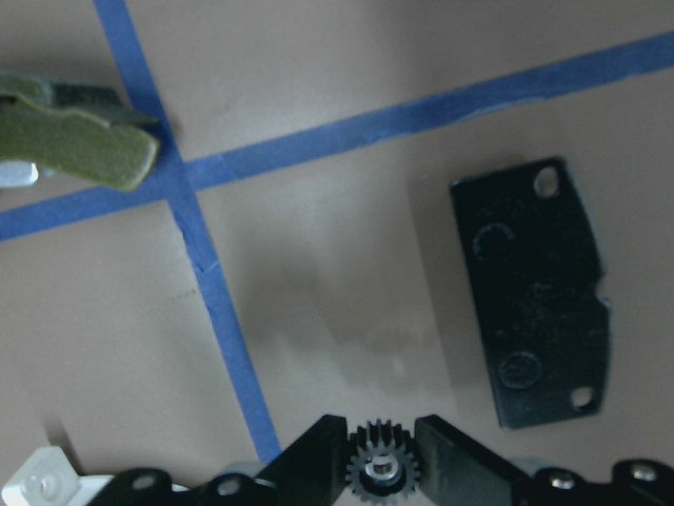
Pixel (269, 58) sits 5.8 inches from the camera.
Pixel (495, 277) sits 6.0 inches from the camera.
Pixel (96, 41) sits 5.9 inches from the camera.
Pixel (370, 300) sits 6.6 inches from the camera.
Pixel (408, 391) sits 6.9 inches from the camera.
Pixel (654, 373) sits 6.6 inches from the camera.
